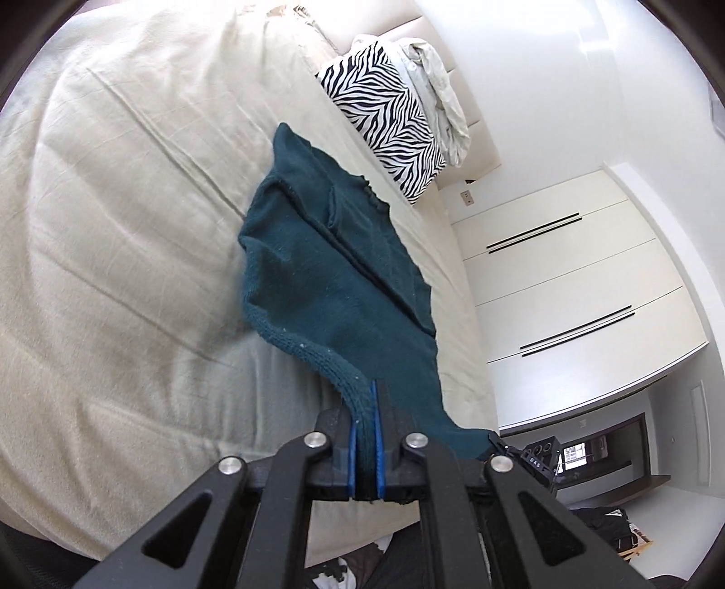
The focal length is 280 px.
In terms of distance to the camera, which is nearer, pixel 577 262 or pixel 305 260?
pixel 305 260

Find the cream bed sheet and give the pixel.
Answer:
(113, 227)

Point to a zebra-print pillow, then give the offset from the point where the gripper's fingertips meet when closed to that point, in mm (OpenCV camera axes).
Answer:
[385,118], offset (74, -649, 587)

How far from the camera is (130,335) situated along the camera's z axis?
0.115m

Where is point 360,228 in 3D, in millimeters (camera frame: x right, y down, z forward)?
(-3, -135, 425)

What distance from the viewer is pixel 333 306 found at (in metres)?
0.309

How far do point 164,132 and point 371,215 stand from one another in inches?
15.36

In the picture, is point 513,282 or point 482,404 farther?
point 513,282

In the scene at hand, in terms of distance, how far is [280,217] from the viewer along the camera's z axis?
269 mm

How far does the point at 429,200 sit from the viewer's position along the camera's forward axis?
1.309 m

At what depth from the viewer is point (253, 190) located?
0.246 m

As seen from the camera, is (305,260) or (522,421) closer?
(305,260)

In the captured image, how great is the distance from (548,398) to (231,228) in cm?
201.6

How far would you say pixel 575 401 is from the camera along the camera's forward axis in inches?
55.22

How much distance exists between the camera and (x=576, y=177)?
188.7 centimetres

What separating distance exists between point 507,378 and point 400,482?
2.037 metres

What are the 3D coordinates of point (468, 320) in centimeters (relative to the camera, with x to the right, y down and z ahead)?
(42.9, 2.5, 107.3)

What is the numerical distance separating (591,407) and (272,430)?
2020 mm

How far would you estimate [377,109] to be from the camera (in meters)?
0.688

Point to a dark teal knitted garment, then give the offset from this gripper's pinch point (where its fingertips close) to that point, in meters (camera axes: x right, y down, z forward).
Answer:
[326,272], offset (-0.040, -0.083, 0.184)
